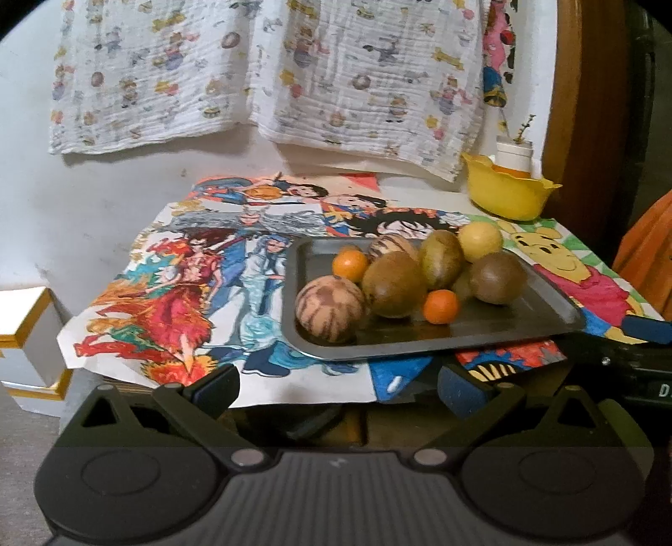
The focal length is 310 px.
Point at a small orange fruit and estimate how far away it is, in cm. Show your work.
Position in the image: (442, 305)
Opposite edges: (441, 289), (441, 324)
Apparent size = 324 - 289 = 35 px
Real size ≈ 2.8 cm
Distance from the camera = focal length · real size / apparent size = 310 · 2.8 / 35 = 24.8 cm
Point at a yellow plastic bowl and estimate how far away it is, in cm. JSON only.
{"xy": [507, 196], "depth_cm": 50.2}
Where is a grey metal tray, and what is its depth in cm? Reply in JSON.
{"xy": [542, 311], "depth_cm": 28.5}
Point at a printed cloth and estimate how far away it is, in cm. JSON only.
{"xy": [194, 304], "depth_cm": 26.8}
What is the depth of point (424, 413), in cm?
19.2
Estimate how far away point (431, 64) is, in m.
0.47
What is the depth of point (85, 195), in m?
0.53
